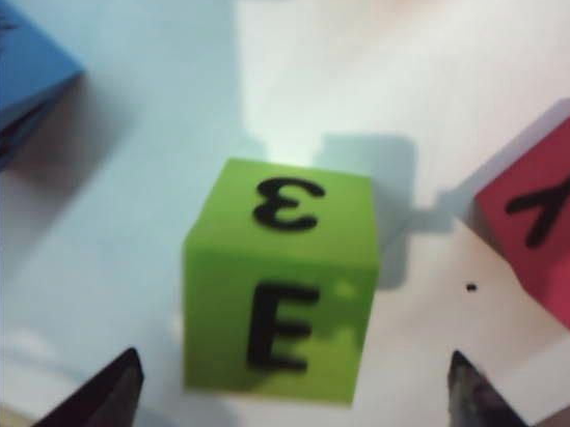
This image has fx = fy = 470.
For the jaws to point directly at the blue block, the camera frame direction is up.
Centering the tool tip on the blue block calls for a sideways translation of 0.074 m to the left.
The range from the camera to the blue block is 0.130 m.
